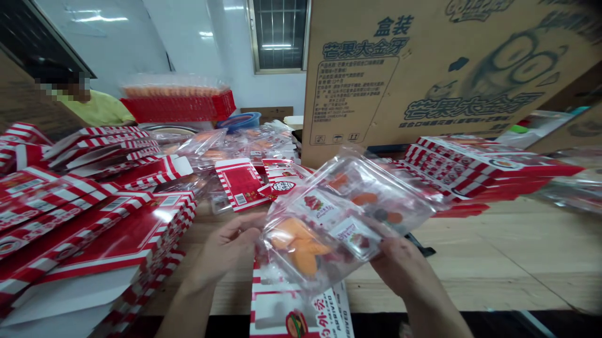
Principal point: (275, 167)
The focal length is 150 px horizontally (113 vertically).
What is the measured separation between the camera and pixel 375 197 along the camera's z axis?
17.9 centimetres

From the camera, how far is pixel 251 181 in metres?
0.484

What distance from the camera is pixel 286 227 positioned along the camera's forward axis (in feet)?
0.622

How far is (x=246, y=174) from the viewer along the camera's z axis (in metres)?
0.499

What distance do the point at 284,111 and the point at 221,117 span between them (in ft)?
4.360

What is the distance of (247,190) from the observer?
0.471m

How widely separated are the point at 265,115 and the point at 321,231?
2.119 metres

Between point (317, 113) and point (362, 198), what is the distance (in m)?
0.350

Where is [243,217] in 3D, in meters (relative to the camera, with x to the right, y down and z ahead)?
(-0.044, 0.090, 0.201)

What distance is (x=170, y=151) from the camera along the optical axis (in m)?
0.578

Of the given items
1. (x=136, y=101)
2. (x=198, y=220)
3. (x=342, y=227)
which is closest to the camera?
(x=342, y=227)

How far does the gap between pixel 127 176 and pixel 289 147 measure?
60.9cm

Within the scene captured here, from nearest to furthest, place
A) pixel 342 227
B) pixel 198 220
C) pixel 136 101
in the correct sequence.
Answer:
1. pixel 342 227
2. pixel 198 220
3. pixel 136 101

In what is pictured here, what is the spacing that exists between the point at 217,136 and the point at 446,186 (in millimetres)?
740

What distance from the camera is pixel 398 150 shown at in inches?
21.39

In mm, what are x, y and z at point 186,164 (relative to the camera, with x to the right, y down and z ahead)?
(-290, -14, 477)

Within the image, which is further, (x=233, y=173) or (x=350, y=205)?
(x=233, y=173)

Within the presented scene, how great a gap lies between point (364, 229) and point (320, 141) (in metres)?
0.386

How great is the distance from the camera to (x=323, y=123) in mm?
447

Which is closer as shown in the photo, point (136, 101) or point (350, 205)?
point (350, 205)

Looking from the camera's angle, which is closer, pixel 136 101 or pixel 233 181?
pixel 233 181

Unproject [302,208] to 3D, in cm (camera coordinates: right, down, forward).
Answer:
(3.4, 6.9, 19.1)

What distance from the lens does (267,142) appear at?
0.720 m
